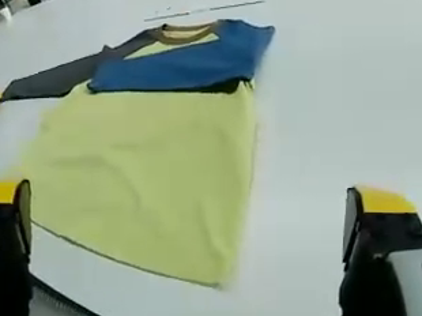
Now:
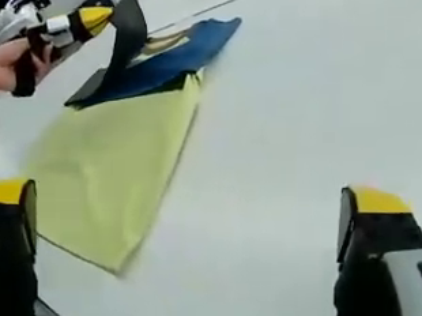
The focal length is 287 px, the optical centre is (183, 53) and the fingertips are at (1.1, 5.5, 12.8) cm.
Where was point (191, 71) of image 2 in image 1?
[242, 78]
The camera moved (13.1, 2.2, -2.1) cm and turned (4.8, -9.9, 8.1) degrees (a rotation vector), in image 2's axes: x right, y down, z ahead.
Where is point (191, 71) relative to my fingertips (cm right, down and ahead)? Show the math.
In image 1: (242, 78)
Lens distortion: small
With the camera's turn undone = (242, 78) rotated by (-4.8, 9.9, -8.1) degrees = (302, 92)
Parallax in x = 302 - 191 = 111 px
Pixels from centre = 302 - 183 = 119 px
Depth = (focal length · move right - pixels from centre · move ahead) / parallax = (287 · 13.1 - 119 · (-2.1)) / 111 = (3759.7 - (-249.9)) / 111 = 4009.6 / 111 = 36.1 cm
Right of the camera = (x - centre x) · depth / focal length = (191 - 183) · 36.1 / 287 = 1.0 cm
Down from the camera = (y - centre y) · depth / focal length = (71 - 53) · 36.1 / 287 = 2.3 cm
From the fingertips = (right, down, depth) - fingertips = (1.0, 2.3, 36.1) - (1.1, 5.5, 12.8) = (-0.1, -3.2, 23.3) cm
Is that point where the fingertips would close? no
